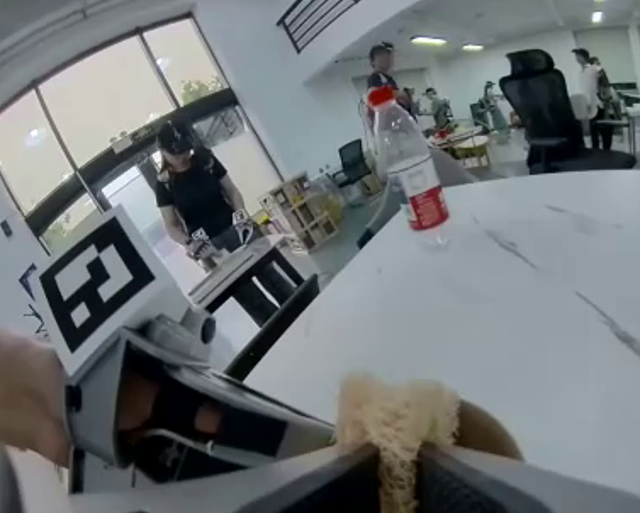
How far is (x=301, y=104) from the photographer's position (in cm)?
437.4

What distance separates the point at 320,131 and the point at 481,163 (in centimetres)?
275.6

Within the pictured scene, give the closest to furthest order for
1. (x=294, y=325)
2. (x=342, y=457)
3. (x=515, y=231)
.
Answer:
(x=342, y=457) → (x=515, y=231) → (x=294, y=325)

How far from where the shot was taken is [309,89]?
4420 mm

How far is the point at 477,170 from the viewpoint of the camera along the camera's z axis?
9.497 ft

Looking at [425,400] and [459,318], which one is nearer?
[425,400]

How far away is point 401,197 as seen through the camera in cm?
34.1

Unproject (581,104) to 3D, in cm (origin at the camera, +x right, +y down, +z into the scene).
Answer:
(164.1, -121.3, 112.2)

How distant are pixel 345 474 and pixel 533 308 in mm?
215

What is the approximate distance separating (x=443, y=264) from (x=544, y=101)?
5.478ft

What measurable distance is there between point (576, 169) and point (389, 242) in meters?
1.304

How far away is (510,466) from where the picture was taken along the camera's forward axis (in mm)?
47

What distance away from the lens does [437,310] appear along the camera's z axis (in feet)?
0.806

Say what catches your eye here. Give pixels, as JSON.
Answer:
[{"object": "small brown bowl", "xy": [491, 425]}, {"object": "water bottle", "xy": [409, 167]}]

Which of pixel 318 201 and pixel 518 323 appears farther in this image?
pixel 318 201

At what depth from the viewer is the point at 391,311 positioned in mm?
287

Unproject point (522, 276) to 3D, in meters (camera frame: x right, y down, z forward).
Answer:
(0.206, 0.011, 0.211)

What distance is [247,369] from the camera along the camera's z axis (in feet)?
1.997
